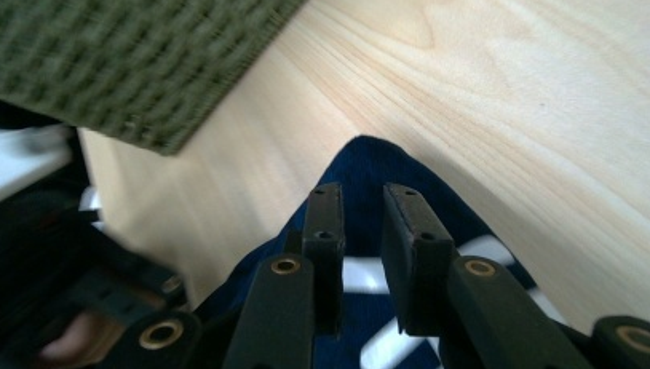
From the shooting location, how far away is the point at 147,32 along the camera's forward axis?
0.566ft

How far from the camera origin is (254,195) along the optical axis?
18.7 cm

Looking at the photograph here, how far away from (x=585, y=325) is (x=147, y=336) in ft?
0.38

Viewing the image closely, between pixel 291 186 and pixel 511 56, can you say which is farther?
pixel 291 186

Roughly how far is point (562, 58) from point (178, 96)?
0.622 ft

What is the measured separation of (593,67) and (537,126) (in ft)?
0.08

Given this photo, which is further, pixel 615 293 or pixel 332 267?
pixel 615 293

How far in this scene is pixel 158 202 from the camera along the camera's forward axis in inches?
9.18

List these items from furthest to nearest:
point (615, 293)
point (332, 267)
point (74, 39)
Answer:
point (74, 39), point (615, 293), point (332, 267)

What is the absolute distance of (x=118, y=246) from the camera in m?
0.13

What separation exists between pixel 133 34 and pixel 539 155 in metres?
0.19

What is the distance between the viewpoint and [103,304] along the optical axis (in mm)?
124

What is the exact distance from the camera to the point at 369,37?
171mm

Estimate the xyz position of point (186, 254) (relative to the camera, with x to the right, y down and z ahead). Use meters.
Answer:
(-0.082, 0.042, 0.206)

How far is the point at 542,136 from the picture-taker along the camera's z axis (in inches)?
4.70

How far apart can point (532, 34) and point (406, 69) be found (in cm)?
4.9

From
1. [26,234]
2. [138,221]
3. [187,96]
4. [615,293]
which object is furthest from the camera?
[138,221]

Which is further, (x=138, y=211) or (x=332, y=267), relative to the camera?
(x=138, y=211)

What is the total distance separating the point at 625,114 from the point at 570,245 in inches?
1.76

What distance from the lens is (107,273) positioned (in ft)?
0.42

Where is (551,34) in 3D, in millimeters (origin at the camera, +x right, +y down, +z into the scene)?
(83, -55, 126)

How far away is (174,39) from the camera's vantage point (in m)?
0.18

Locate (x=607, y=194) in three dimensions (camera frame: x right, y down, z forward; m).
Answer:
(0.087, 0.003, 0.106)
